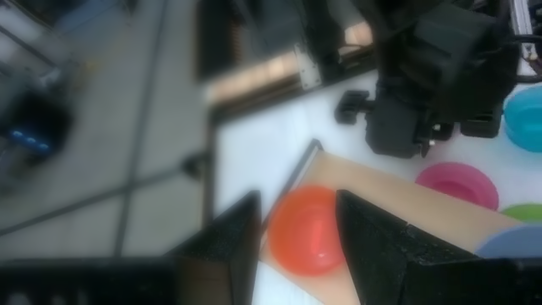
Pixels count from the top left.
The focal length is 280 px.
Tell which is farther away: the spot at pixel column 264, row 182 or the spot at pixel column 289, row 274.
The spot at pixel column 264, row 182.
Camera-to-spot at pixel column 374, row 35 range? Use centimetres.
26.0 cm.
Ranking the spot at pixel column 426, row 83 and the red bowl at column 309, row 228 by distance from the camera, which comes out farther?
The red bowl at column 309, row 228.
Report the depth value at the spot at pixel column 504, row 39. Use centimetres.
19.7 cm.
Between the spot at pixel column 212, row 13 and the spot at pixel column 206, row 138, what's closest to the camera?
The spot at pixel column 206, row 138.
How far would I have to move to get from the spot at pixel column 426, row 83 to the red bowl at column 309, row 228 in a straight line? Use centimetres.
23.0 cm.
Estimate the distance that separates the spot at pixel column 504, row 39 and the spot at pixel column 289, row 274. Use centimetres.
34.2 cm.
